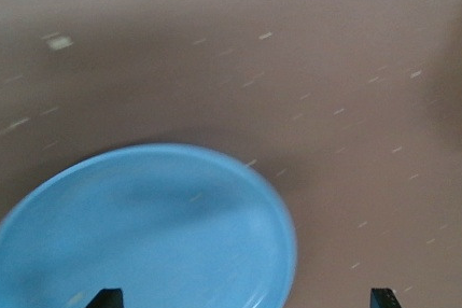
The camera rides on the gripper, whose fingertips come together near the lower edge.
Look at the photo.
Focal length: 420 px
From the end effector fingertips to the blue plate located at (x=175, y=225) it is 14cm.
